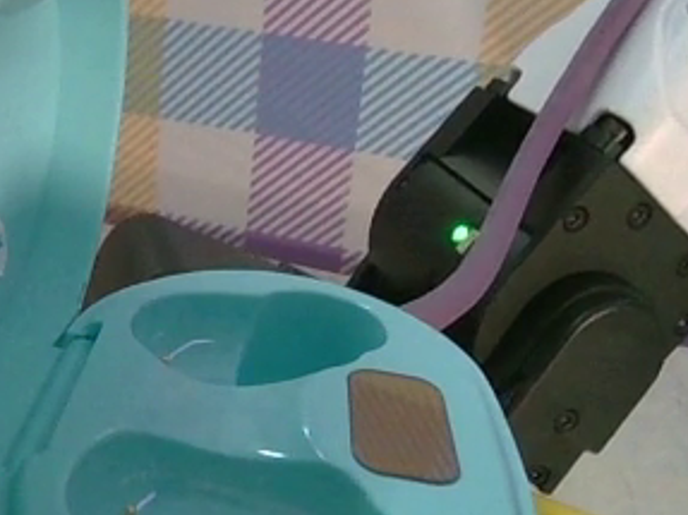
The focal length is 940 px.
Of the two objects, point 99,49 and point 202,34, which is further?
point 202,34

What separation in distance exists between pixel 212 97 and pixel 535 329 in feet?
2.02

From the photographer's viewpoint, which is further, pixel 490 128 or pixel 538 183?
pixel 490 128

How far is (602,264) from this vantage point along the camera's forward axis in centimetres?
22.4

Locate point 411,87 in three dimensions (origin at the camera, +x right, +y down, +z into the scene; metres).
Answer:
(0.053, -0.137, 0.755)

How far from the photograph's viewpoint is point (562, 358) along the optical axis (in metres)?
0.21

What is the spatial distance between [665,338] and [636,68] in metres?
0.06

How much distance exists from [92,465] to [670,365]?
64.6 cm

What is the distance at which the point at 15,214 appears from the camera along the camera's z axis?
83mm

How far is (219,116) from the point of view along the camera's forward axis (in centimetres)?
80.3

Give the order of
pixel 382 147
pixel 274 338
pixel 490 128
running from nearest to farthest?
1. pixel 274 338
2. pixel 490 128
3. pixel 382 147

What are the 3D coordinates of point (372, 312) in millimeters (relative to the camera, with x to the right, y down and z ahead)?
(3, 5, 95)

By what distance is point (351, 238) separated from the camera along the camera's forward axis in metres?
0.81

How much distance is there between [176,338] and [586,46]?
0.17 metres

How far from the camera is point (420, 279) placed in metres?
0.25

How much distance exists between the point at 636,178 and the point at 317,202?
0.60m

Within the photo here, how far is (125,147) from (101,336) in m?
0.78

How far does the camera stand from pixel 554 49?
0.836 ft

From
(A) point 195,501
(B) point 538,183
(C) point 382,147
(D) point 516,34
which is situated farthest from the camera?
(C) point 382,147

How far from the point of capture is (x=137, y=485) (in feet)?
0.23

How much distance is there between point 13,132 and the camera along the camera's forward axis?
0.259 feet

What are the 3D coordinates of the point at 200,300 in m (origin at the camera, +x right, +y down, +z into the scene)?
(-0.014, 0.004, 0.092)

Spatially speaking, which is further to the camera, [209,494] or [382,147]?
[382,147]
